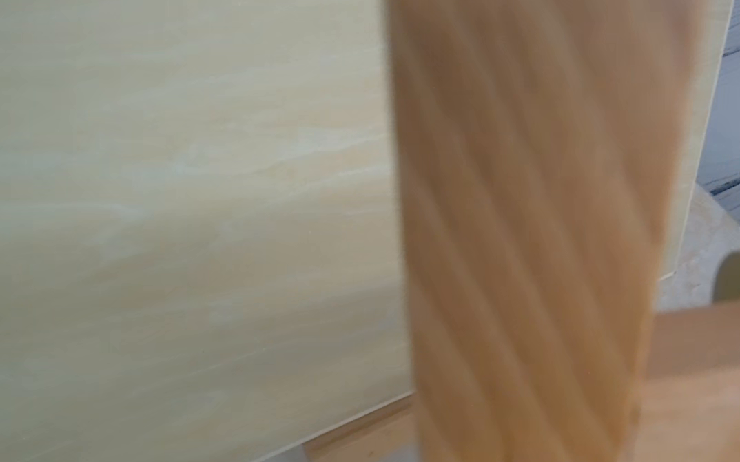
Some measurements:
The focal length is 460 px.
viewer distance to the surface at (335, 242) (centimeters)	21.2
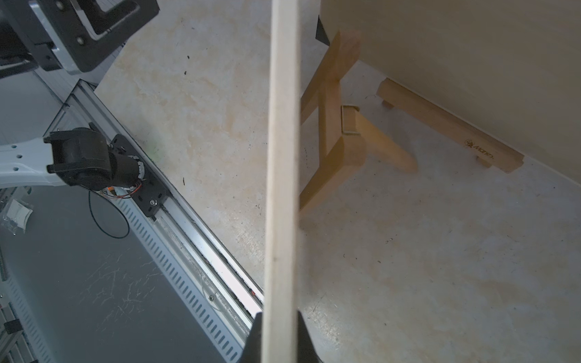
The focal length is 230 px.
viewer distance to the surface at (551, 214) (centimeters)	31.3
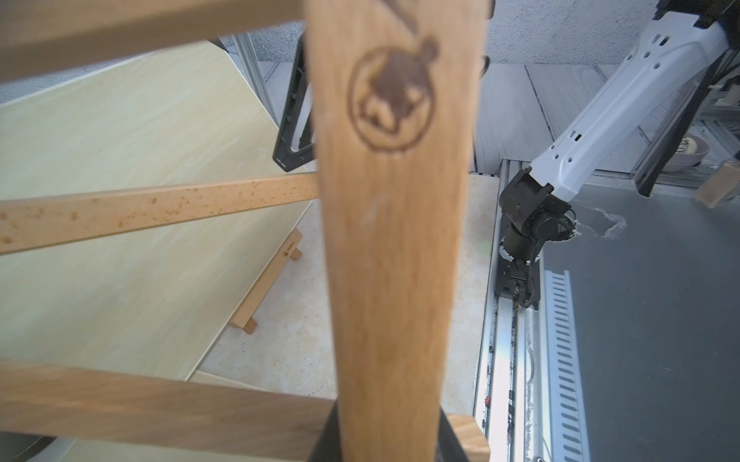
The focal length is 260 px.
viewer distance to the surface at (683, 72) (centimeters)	27.6
